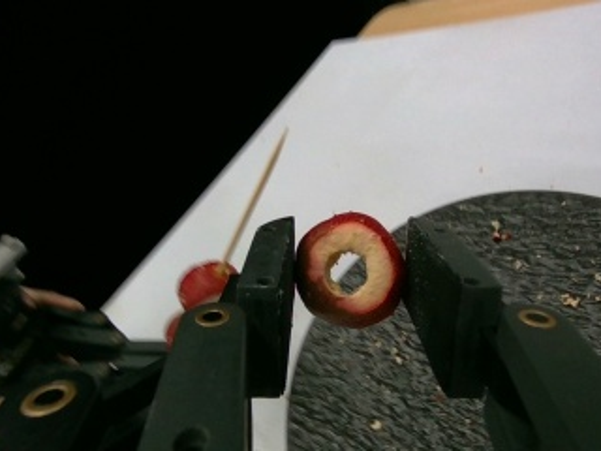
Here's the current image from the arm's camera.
Find out if point (348, 130) is farther than 1000 mm from the camera
No.
Work out how far point (344, 93) is from the camera's viewpoint. (in millimetres)
472 mm.
Give me the range from the camera to point (468, 202). (in millimetres)
237 mm.
Is point (427, 243) more than 130 mm from where the picture was taken?
No.
From where the camera stands, is point (453, 273) or point (410, 374) closer?
Point (453, 273).
Point (49, 363) is how far from the camera in millimetres?
260 mm.
